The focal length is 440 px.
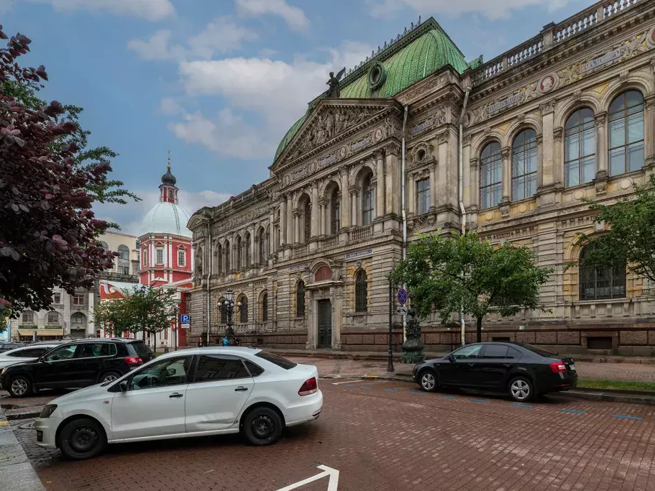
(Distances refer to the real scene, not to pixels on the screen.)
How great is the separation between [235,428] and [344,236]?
901 inches

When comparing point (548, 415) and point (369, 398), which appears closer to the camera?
point (548, 415)

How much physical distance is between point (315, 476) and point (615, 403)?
27.8ft

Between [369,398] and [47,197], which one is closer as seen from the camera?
[47,197]

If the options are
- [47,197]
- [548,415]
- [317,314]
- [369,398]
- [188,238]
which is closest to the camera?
[47,197]

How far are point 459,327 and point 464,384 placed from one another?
11.9 m

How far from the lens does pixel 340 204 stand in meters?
30.6

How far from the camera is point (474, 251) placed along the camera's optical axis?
1565 centimetres

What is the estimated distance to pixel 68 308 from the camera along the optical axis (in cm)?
6301

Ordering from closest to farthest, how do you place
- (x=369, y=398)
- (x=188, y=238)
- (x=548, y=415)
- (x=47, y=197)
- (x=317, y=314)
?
(x=47, y=197) < (x=548, y=415) < (x=369, y=398) < (x=317, y=314) < (x=188, y=238)

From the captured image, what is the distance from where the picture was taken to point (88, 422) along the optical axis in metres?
6.80

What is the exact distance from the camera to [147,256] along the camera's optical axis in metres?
63.9

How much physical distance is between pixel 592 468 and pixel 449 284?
9.54 metres

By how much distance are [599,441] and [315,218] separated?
2573 centimetres

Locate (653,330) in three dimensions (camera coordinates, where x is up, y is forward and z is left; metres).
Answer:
(-3.37, 17.59, -12.95)

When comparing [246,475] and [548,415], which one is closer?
[246,475]

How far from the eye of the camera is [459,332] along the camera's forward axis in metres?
23.1

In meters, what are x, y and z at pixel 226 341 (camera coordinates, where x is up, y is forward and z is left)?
(-6.27, 28.45, 6.61)

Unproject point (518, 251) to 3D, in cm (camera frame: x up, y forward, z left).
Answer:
(-20, 1559, -675)

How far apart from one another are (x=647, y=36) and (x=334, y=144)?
703 inches

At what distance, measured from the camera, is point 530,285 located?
15.2 meters

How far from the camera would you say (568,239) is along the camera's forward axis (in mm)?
20899

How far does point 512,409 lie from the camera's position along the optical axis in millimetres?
9879
